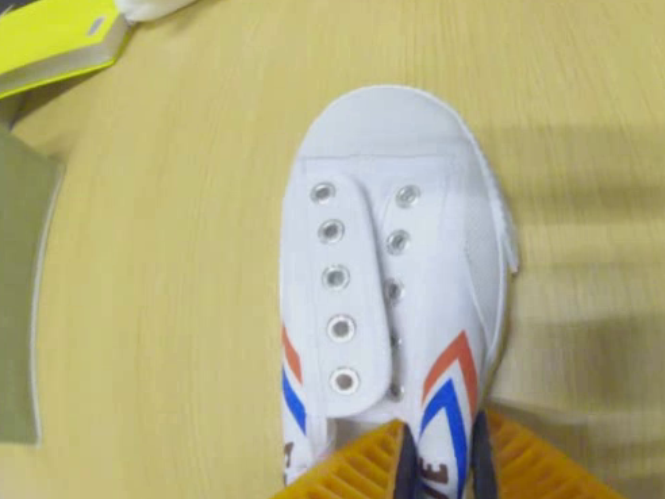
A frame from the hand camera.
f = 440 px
Now find how far the point at (468, 164) is from the point at (146, 294). Give it in cm. Leave out the unit. Answer: 19.1
Now find how far the point at (225, 68) is from the point at (602, 446). Give it in cm. Leave out the unit. Answer: 34.4
Now find how far the point at (638, 488) is from the point at (265, 276). Give it in cm. Leave out the unit. Answer: 19.2
From the camera, how far is the point at (602, 446)? Give it in cm. Leave out the unit. Answer: 12.0
Give me the depth of the point at (337, 337). Give it in cm. Leave out the unit. Answer: 13.9
Which is closer to the camera if you compare the point at (638, 488) and the point at (225, 68)? Answer: point at (638, 488)
Quick one: how much further out is the point at (146, 294) than the point at (468, 164)? Give it in cm. Leave out the unit. Answer: 8.8
